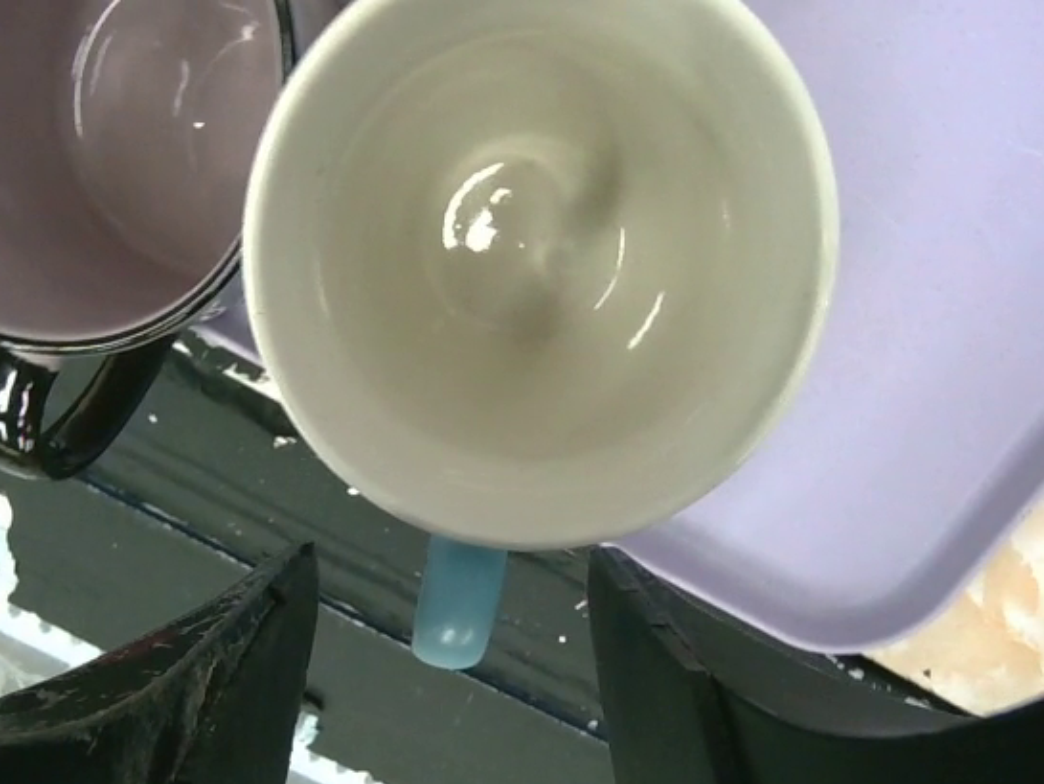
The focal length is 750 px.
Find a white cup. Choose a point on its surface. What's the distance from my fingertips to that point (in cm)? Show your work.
Where the fingertips would meet: pixel (454, 568), depth ≈ 14.9 cm
White cup: pixel (543, 221), depth ≈ 18.2 cm
Ahead = object depth − fingertip depth = 18.2 − 14.9 = 3.3 cm
Right of the fingertips ≈ 2.1 cm
Down from the fingertips ≈ -8.0 cm
Distance = √(ahead² + right² + down²) = √(3.3² + 2.1² + (-8.0)²) = 8.9 cm
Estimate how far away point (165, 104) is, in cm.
18.3
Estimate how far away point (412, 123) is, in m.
0.137
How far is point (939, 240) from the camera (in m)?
0.194
